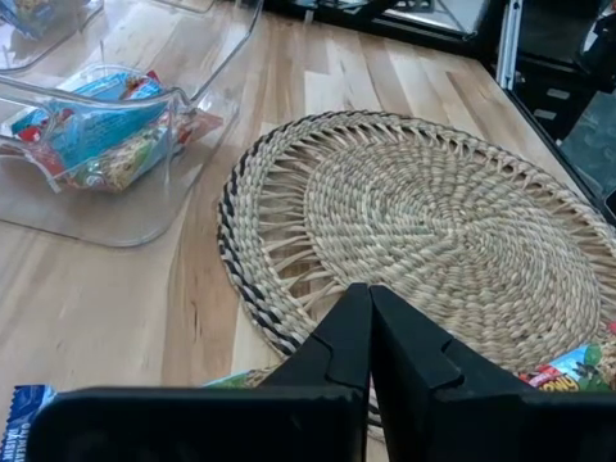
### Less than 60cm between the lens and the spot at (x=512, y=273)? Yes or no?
Yes

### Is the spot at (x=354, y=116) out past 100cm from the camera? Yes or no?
No

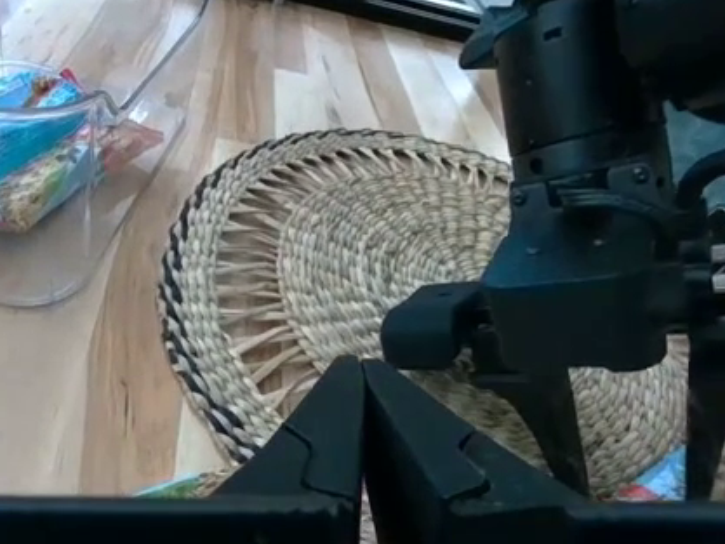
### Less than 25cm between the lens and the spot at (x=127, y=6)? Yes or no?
No

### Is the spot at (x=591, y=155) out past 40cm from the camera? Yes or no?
No

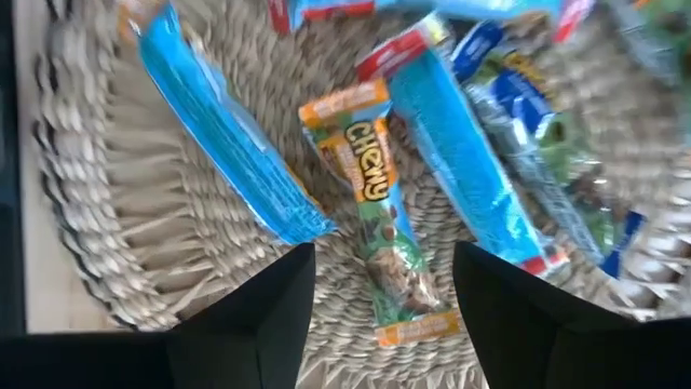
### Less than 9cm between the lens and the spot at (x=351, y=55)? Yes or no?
No

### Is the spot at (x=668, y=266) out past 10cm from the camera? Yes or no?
Yes

